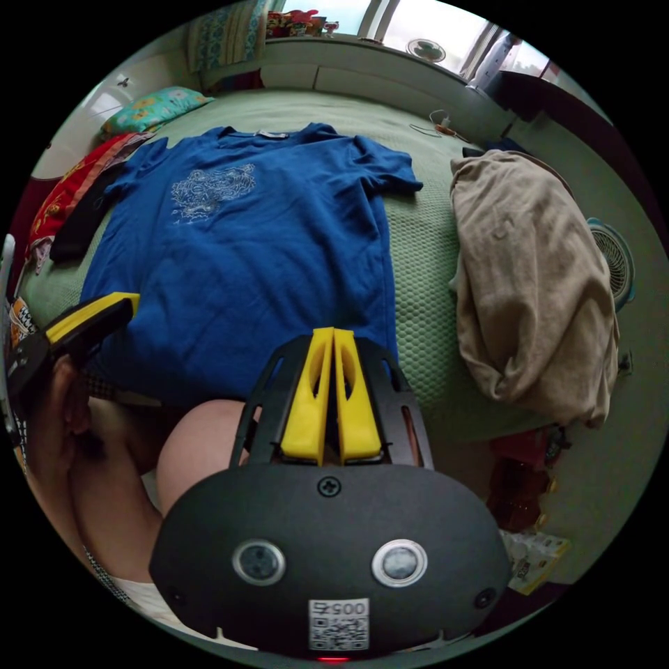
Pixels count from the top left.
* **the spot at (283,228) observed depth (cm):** 23.1
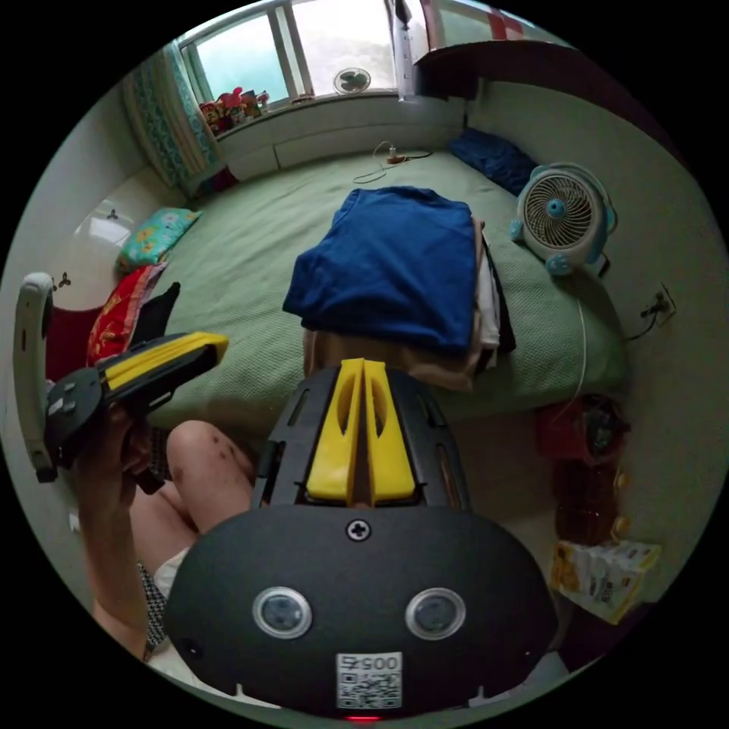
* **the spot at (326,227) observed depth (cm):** 69.2
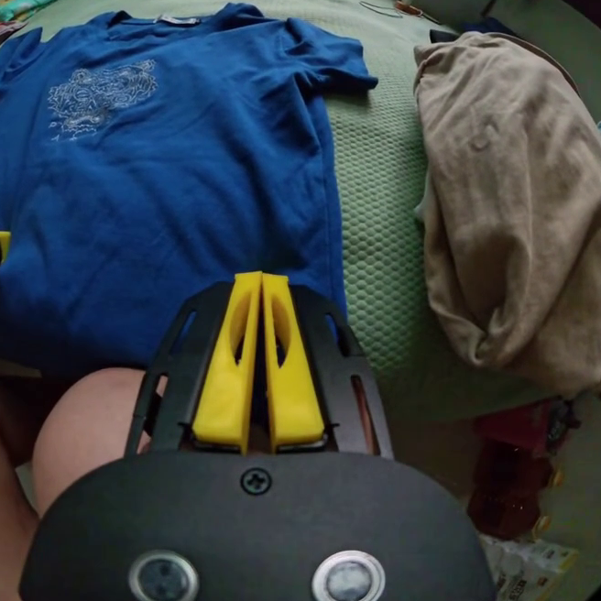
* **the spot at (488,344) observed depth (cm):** 13.7
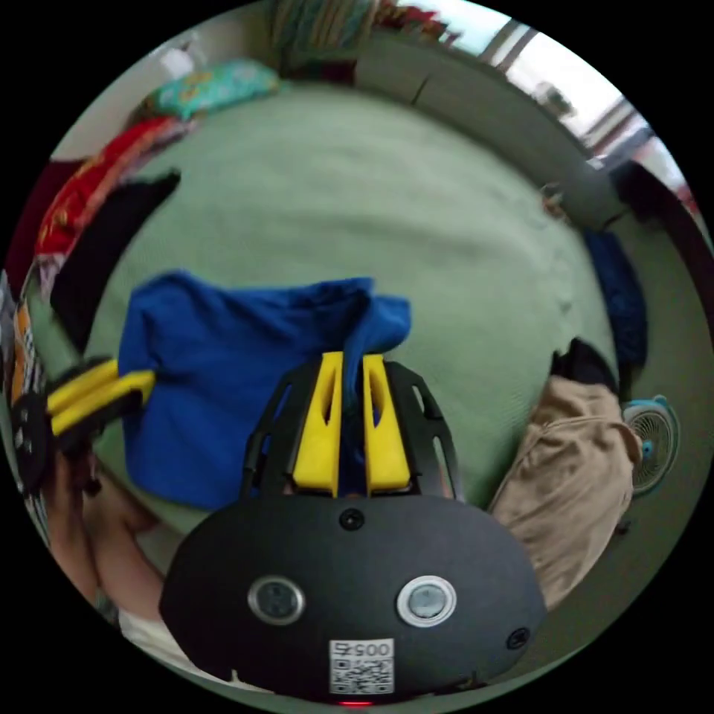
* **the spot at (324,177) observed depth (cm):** 30.1
